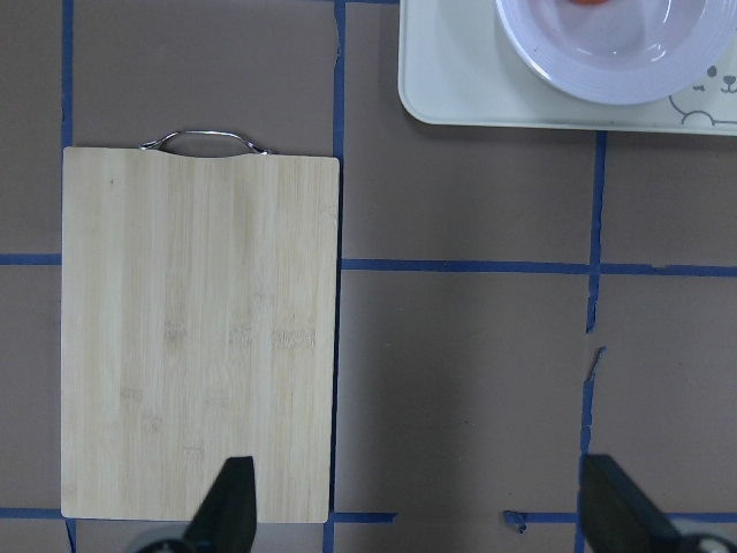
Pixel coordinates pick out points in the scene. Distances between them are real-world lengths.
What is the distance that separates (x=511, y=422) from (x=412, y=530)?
0.456 feet

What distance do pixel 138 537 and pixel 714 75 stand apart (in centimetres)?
67.2

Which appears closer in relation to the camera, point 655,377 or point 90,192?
point 90,192

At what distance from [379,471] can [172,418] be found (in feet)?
0.639

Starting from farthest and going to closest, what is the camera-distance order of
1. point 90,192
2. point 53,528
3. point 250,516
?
point 53,528 > point 90,192 > point 250,516

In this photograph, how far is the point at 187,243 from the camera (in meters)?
0.464

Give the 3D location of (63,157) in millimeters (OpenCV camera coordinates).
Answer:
(-274, -105, 471)

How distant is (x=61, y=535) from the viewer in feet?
1.610

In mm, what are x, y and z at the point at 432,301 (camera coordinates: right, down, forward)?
(54, 24, 489)

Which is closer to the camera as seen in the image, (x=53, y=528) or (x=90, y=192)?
(x=90, y=192)

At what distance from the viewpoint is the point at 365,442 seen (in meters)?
0.497

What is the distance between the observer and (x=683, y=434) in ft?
1.653

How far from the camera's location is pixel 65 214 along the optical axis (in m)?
0.461

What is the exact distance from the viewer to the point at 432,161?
18.99 inches

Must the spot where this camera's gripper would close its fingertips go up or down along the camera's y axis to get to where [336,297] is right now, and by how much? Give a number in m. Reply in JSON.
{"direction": "up", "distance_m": 0.038}

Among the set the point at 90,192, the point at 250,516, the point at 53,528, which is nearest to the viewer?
the point at 250,516

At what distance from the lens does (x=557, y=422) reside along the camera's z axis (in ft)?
1.636

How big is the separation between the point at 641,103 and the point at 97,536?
2.049ft

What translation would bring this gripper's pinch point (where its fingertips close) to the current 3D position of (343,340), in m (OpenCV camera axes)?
(-0.039, 0.001, 0.330)

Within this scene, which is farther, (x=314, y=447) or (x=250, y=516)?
(x=314, y=447)

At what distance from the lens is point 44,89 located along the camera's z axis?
0.468 meters

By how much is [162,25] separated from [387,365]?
1.193ft

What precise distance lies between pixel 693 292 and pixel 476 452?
251 millimetres

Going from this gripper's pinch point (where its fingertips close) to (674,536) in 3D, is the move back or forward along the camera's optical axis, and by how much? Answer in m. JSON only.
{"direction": "back", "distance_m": 0.050}

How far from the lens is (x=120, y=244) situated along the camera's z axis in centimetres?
46.2

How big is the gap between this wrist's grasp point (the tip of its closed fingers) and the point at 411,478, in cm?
36.6

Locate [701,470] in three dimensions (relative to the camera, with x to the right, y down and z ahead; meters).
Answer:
(0.314, 0.187, 0.508)
